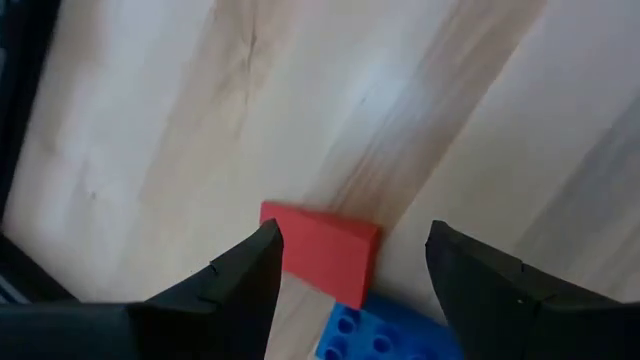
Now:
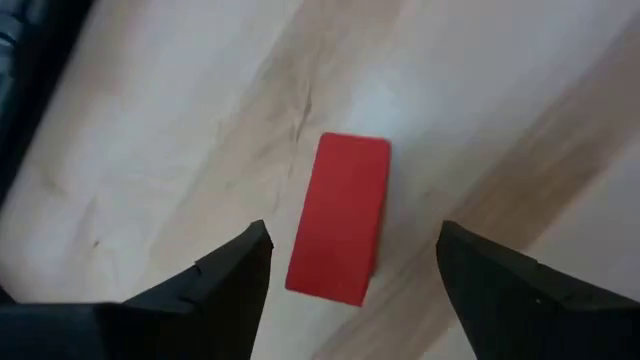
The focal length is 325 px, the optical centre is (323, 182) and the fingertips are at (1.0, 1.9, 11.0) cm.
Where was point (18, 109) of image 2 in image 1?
[14, 79]
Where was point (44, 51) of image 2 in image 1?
[28, 23]
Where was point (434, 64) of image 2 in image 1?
out of view
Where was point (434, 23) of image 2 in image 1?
out of view
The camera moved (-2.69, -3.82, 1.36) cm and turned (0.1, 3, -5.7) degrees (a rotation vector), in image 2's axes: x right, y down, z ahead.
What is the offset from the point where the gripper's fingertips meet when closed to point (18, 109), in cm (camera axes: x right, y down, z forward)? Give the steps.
Match in image 1: (14, 79)
Lens distortion: small
Without the rotation = (14, 79) rotated by (-0.1, -3, 5.7) degrees = (-7, 42)
Parallax in y = 42 − 109 = -67 px
Pixels from centre = 42 − 182 = -140 px
Depth = (focal length × move down − pixels from centre × move ahead) / parallax = (325 × (-3.82) − (-140) × 1.36) / (-67) = (-1241.5 − (-190.4)) / (-67) = -1051.1 / (-67) = 15.7 cm
Right of the camera ≈ -14.9 cm
Down from the camera ≈ -3.6 cm
From the fingertips = (right, down, depth) − fingertips = (-14.9, -3.6, 15.7) − (1.0, 1.9, 11.0) = (-15.9, -5.5, 4.7) cm
Is that point where the fingertips would close? no
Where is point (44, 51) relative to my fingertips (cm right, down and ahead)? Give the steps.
Match in image 1: (28, 23)
Lens distortion: small
Without the rotation = (28, 23) rotated by (-0.1, -3, 5.7) degrees = (14, -15)
Parallax in y = -15 − 51 = -66 px
Pixels from centre = -15 − 182 = -197 px
Depth = (focal length × move down − pixels from centre × move ahead) / parallax = (325 × (-3.82) − (-197) × 1.36) / (-66) = (-1241.5 − (-267.92)) / (-66) = -973.58 / (-66) = 14.8 cm
Right of the camera ≈ -12.9 cm
Down from the camera ≈ -6.0 cm
From the fingertips = (right, down, depth) − fingertips = (-12.9, -6.0, 14.8) − (1.0, 1.9, 11.0) = (-13.9, -7.9, 3.8) cm
Is that point where the fingertips would close? no
